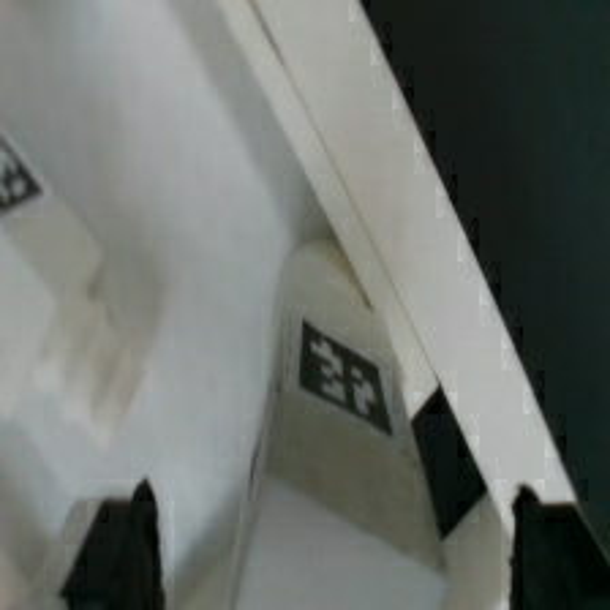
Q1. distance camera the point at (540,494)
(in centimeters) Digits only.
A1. 13.5

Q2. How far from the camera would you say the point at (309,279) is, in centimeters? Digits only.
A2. 12.3

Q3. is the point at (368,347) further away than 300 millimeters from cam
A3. No

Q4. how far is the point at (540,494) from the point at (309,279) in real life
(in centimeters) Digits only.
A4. 8.2

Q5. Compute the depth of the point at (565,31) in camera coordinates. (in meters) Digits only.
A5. 0.139

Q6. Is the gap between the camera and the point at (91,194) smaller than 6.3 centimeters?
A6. No

